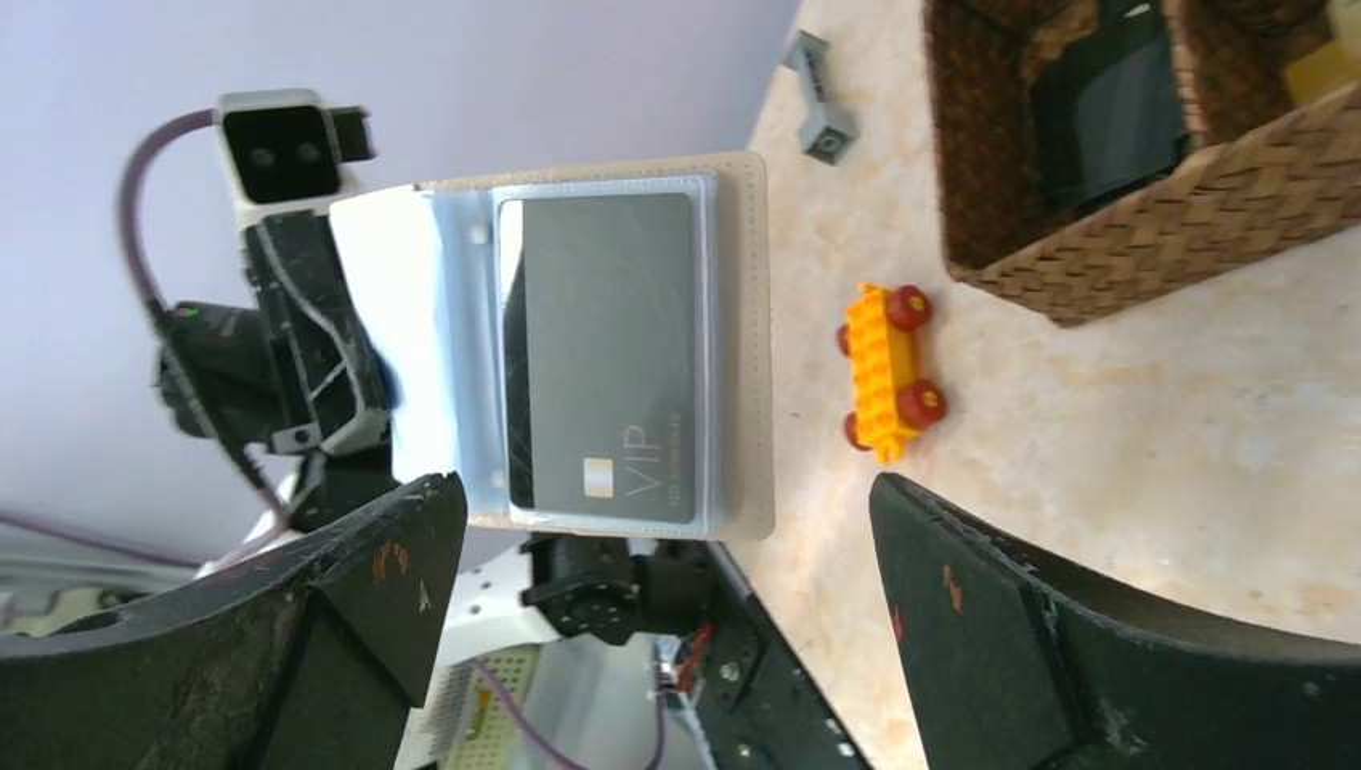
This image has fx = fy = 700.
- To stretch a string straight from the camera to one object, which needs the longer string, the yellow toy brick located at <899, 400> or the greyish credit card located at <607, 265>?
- the yellow toy brick
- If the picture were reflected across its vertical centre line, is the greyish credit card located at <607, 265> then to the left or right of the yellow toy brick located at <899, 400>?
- right
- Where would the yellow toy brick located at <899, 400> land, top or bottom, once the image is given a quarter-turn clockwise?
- bottom
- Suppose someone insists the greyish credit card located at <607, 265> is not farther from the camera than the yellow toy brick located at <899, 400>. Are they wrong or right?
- right
